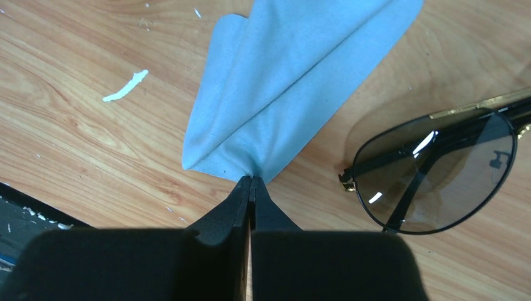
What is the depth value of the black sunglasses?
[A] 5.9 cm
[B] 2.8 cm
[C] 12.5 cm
C
